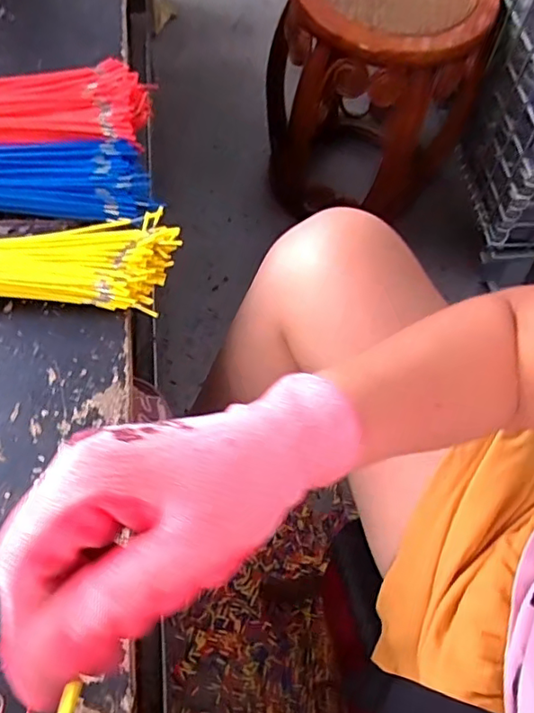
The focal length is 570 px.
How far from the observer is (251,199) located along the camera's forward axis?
1241mm

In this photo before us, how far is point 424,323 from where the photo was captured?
0.328 m

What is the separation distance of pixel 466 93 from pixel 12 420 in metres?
0.940

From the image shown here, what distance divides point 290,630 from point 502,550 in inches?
20.70

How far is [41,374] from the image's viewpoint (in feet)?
1.333

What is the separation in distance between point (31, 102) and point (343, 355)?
0.336 metres

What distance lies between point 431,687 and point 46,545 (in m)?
0.319

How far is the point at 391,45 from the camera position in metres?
0.892

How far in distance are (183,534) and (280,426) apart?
60 millimetres

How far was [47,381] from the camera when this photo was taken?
1.322ft

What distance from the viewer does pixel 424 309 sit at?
46.2 cm

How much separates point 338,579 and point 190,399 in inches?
20.00

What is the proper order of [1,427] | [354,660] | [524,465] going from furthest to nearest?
[354,660]
[524,465]
[1,427]

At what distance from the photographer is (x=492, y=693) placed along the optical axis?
1.138 feet

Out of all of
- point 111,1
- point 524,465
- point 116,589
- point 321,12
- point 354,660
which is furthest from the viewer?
point 321,12

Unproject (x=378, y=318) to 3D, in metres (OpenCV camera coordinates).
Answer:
(0.084, -0.024, 0.459)

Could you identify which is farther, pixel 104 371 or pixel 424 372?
pixel 104 371

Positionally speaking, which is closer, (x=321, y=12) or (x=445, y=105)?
(x=321, y=12)

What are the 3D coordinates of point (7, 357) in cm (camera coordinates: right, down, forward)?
(-19.3, 0.5, 41.1)

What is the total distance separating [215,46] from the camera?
1467 millimetres

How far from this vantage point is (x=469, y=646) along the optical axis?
36.4 centimetres

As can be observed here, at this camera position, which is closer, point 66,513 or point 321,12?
point 66,513

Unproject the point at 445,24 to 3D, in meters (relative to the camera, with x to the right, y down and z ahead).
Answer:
(0.248, -0.458, 0.915)
